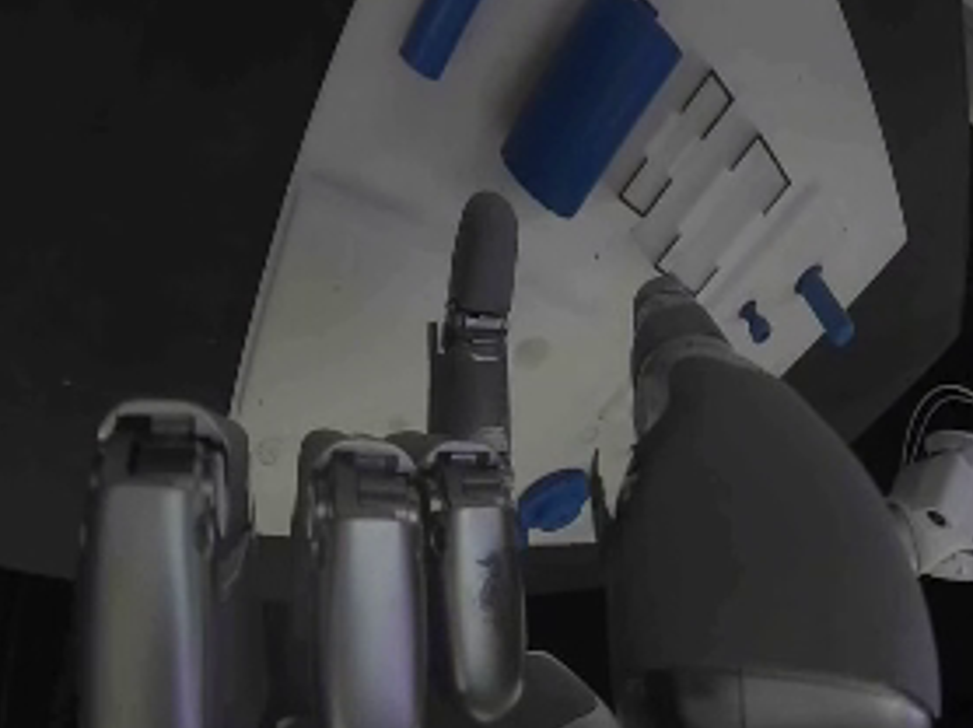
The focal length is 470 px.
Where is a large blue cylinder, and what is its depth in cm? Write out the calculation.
Pixel: (614, 57)
Edge pixels: (529, 192), (649, 3)
Size in the image = √((649 − 529)² + (192 − 3)²) = 224 px
Real size ≈ 6.0 cm
Depth = focal length × real size ÷ size in the image = 470 × 6.0 ÷ 224 = 12.6 cm
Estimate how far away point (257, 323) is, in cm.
16.6
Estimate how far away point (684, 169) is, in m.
0.18
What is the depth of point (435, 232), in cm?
17.8
